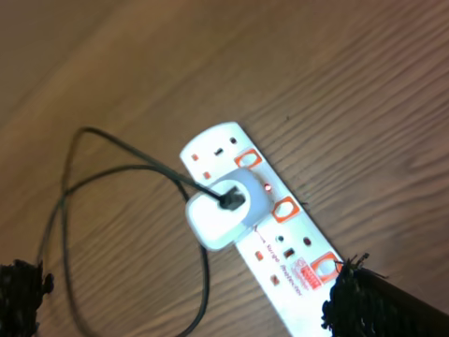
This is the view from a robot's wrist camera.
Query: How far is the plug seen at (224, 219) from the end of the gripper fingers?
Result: Approx. 147 millimeters
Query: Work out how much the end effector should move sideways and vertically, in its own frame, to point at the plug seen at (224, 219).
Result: Right by 27 millimeters / down by 65 millimeters
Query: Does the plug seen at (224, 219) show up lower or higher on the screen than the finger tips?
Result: Higher
